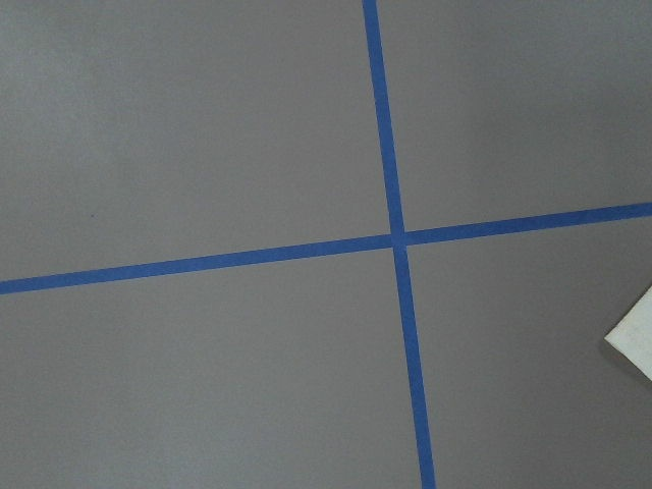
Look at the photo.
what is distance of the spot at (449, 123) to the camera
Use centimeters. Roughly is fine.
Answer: I'd say 34cm.
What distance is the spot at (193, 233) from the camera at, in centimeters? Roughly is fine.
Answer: Close to 35cm.
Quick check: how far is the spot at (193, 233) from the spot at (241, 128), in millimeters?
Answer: 85mm or so.
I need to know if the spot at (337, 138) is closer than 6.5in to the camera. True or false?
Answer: False
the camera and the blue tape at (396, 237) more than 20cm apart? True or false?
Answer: True
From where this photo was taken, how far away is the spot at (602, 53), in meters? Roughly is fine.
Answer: Looks like 0.33m.
